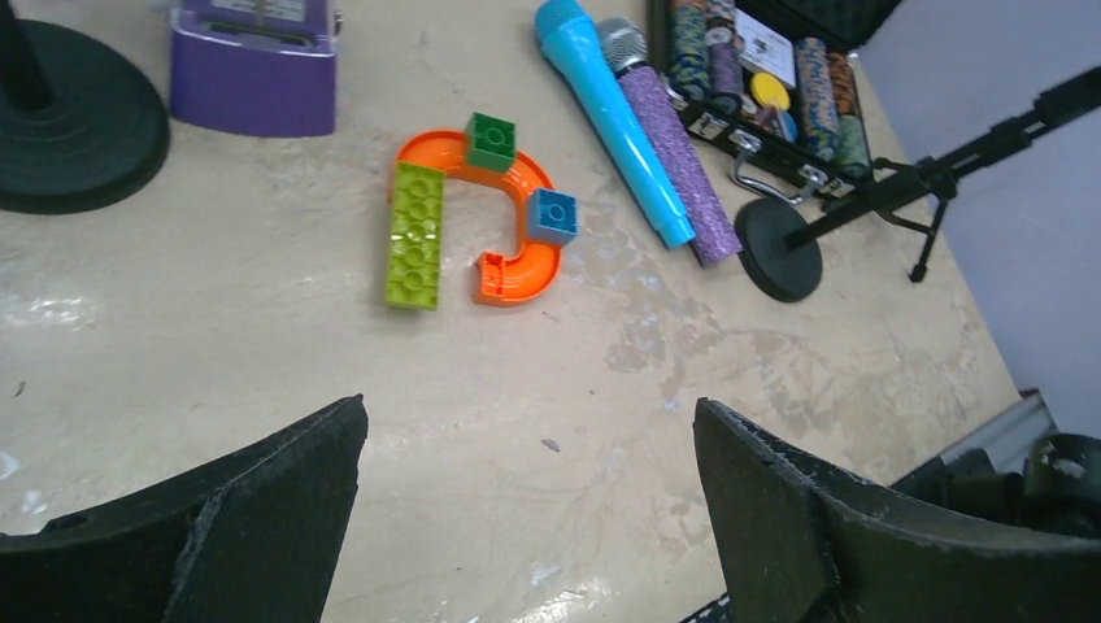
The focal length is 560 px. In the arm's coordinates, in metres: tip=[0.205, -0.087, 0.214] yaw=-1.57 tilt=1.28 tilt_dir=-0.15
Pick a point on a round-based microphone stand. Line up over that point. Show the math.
Round-based microphone stand: pixel (82, 107)
Where the gripper would land: (376, 482)
Offset right in the picture ≈ -0.180 m
Offset up in the picture ≈ 0.179 m
Picture right, in the arm's axes = (cos(yaw), sin(yaw)) = (cos(-1.57), sin(-1.57)) = (0.001, -1.000)
Picture up, in the arm's axes = (-sin(yaw), cos(yaw)) = (1.000, 0.001)
Move = offset right × picture right + offset up × picture up = -0.180 × (0.001, -1.000) + 0.179 × (1.000, 0.001) = (0.179, 0.180) m
Goal = tip + move = (0.205, -0.087) + (0.179, 0.180) = (0.384, 0.093) m
Length of the move = √(0.179² + 0.180²) = 0.254 m
Already lined up (within 0.02 m)? 0.254 ≥ 0.02, so no
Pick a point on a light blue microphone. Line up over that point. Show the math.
Light blue microphone: pixel (571, 51)
Where the gripper would land: (376, 482)
Offset right in the picture ≈ 0.106 m
Offset up in the picture ≈ 0.349 m
Picture right, in the arm's axes = (cos(yaw), sin(yaw)) = (cos(-1.57), sin(-1.57)) = (0.001, -1.000)
Picture up, in the arm's axes = (-sin(yaw), cos(yaw)) = (1.000, 0.001)
Move = offset right × picture right + offset up × picture up = 0.106 × (0.001, -1.000) + 0.349 × (1.000, 0.001) = (0.349, -0.106) m
Goal = tip + move = (0.205, -0.087) + (0.349, -0.106) = (0.554, -0.193) m
Length of the move = √(0.349² + (-0.106)²) = 0.365 m
Already lined up (within 0.02 m)? 0.365 ≥ 0.02, so no
